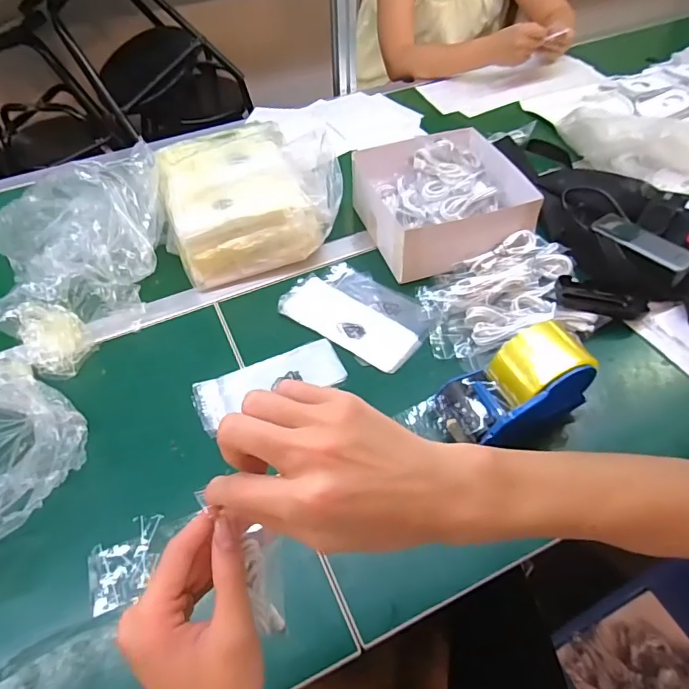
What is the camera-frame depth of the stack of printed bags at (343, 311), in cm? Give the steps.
Edges: (298, 282), (417, 351)
Real size across the line of sight ≈ 18.0 cm
Size in the image = √((417 - 298)² + (351 - 282)²) = 138 px
Focal length ≈ 490 px
Depth = focal length · real size / size in the image = 490 · 18.0 / 138 = 63.9 cm
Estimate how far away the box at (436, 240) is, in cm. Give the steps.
Edges: (365, 229), (509, 160)
Real size across the line of sight ≈ 23.5 cm
Size in the image = √((509 - 365)² + (229 - 160)²) = 160 px
Depth = focal length · real size / size in the image = 490 · 23.5 / 160 = 72.0 cm
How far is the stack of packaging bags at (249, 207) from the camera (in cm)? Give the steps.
Edges: (166, 223), (341, 173)
Real size across the line of sight ≈ 26.5 cm
Size in the image = √((341 - 166)² + (223 - 173)²) = 182 px
Depth = focal length · real size / size in the image = 490 · 26.5 / 182 = 71.3 cm
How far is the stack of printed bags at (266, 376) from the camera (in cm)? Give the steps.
Edges: (197, 413), (337, 354)
Real size across the line of sight ≈ 18.1 cm
Size in the image = √((337 - 197)² + (413 - 354)²) = 152 px
Depth = focal length · real size / size in the image = 490 · 18.1 / 152 = 58.3 cm
